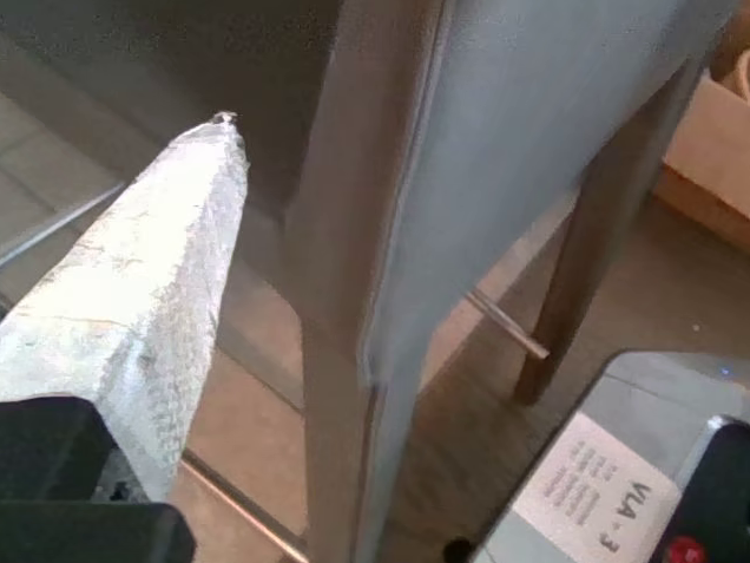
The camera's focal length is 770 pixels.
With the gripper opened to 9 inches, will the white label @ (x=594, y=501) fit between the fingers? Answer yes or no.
Yes.
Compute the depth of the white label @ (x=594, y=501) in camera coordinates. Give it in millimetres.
Approximately 568 millimetres.
